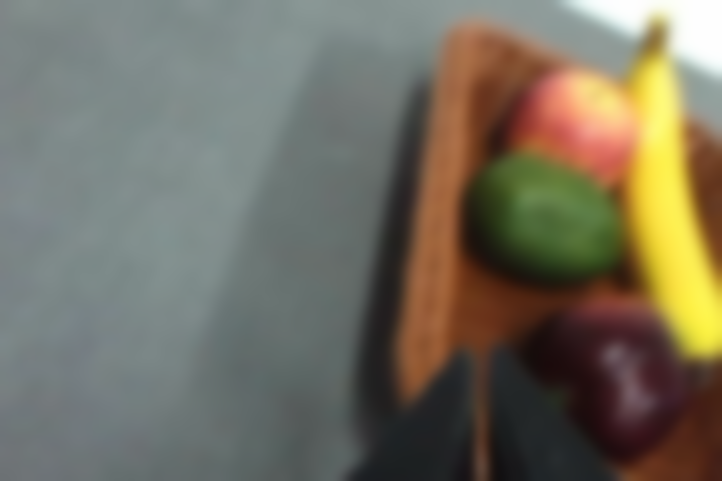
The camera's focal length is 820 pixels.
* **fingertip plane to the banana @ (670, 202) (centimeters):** 29.2
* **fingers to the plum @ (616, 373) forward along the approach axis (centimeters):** 14.6
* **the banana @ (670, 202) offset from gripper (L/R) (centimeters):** 9.8 right
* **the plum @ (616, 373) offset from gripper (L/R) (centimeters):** 4.8 right
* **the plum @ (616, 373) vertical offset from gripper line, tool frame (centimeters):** 9.9 down
